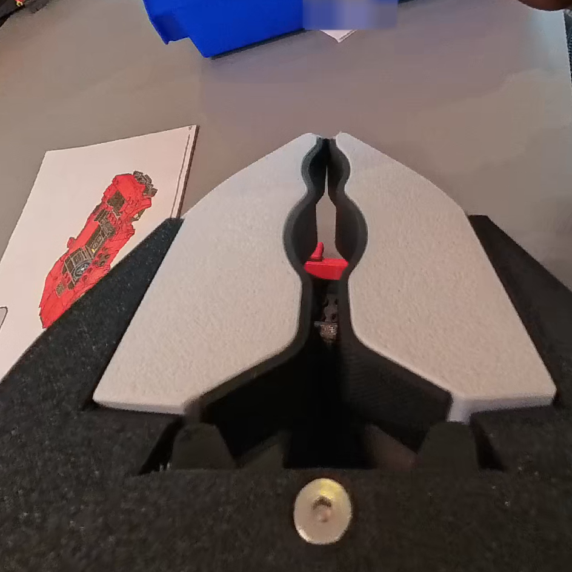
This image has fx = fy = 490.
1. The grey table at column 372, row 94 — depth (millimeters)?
302 mm
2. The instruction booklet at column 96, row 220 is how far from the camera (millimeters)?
333 mm
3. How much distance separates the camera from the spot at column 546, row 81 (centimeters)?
26 cm
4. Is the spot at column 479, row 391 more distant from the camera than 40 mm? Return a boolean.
True
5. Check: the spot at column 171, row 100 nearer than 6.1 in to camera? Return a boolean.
False
